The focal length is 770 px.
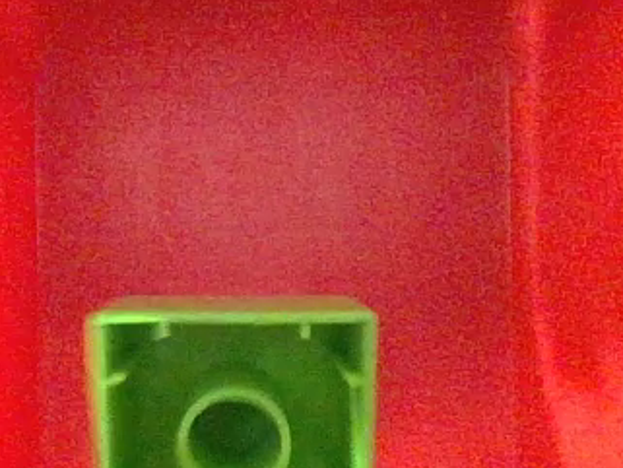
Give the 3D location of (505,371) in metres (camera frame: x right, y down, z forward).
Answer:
(0.038, 0.028, 0.155)

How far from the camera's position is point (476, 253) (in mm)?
158

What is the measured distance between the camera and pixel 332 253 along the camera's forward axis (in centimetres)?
15.7

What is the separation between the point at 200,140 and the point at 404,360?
0.061m

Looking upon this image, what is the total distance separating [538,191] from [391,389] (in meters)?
0.047

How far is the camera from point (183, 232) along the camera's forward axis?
156 mm

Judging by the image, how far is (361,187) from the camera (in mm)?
159

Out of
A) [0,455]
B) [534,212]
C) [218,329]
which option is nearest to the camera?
[218,329]

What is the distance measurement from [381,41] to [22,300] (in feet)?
0.292

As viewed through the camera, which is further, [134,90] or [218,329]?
[134,90]

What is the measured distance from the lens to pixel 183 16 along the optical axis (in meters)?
0.160

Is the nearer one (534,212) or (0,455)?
(0,455)

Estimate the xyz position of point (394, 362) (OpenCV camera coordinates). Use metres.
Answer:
(0.017, 0.026, 0.155)

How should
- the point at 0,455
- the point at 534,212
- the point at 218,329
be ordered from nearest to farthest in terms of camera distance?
the point at 218,329 < the point at 0,455 < the point at 534,212

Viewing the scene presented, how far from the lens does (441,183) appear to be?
0.160 m

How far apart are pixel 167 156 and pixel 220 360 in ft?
0.245

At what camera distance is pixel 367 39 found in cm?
16.2

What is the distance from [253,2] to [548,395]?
9.6cm

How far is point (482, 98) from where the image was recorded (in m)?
0.162

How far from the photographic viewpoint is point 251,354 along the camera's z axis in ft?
0.304

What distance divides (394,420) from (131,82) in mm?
88

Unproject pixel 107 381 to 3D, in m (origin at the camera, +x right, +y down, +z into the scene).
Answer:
(-0.024, 0.018, 0.089)
